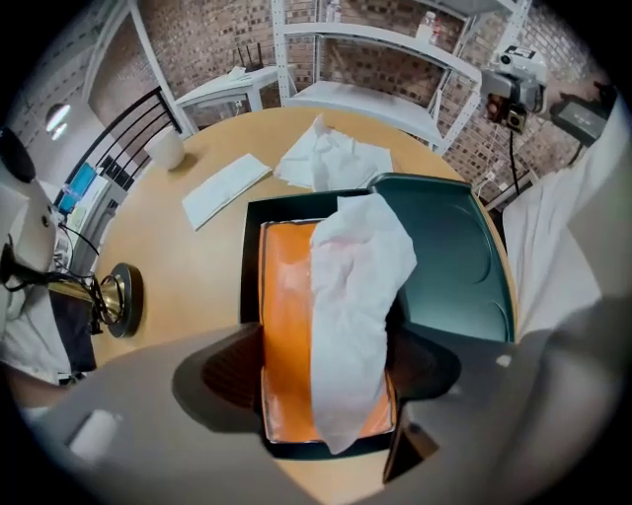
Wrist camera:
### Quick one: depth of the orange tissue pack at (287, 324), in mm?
I'd say 78 mm.

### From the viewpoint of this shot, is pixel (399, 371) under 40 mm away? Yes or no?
no

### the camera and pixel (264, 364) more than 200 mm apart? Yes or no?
no

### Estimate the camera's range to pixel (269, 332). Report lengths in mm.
Depth: 79 mm.

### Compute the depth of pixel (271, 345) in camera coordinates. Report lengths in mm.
Maybe 79 mm.

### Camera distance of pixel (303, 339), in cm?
7.6 cm or so.

